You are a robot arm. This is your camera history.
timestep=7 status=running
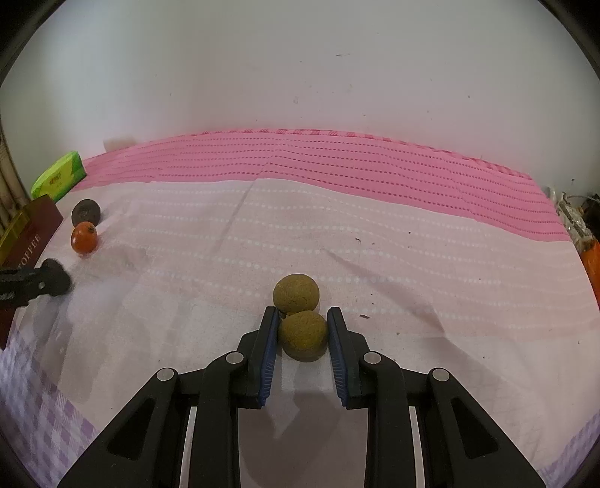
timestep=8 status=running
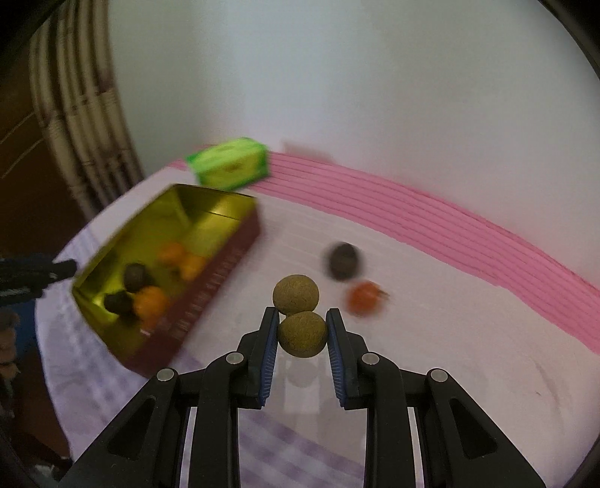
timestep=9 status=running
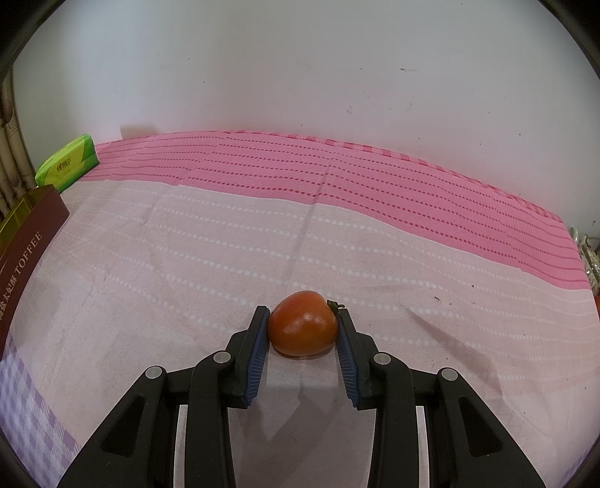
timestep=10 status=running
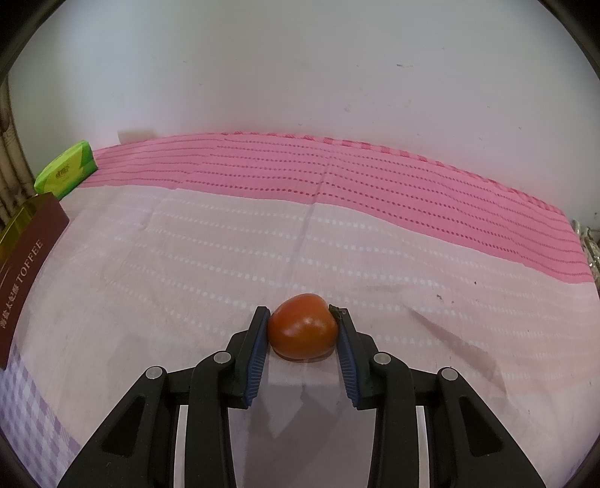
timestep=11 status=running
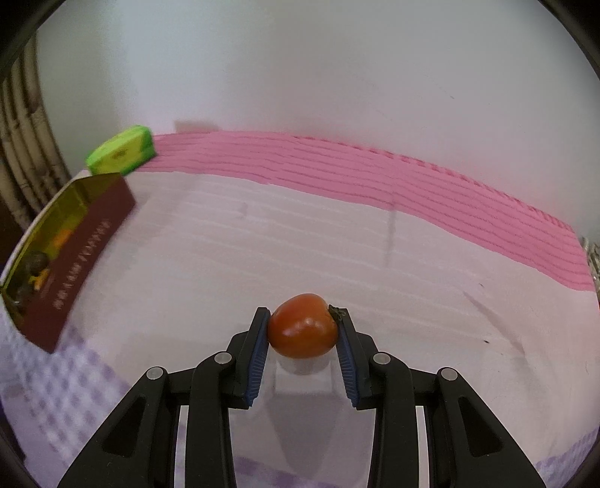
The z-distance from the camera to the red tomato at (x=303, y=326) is 102 millimeters.
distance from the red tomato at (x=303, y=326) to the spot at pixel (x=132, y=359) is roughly 143 millimeters
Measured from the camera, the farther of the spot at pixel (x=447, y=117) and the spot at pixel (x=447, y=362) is the spot at pixel (x=447, y=117).
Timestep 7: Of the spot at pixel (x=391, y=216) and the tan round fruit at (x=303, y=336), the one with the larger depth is the spot at pixel (x=391, y=216).
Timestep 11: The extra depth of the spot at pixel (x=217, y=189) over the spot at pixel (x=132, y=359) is 127 millimeters.
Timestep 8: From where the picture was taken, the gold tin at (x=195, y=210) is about 341 millimeters away.
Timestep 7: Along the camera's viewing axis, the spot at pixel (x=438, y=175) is 235 millimeters out.
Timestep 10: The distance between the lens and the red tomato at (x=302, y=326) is 102 millimeters.
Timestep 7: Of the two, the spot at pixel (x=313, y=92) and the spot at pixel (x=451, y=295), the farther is the spot at pixel (x=313, y=92).
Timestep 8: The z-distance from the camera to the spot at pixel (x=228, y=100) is 447 millimeters.
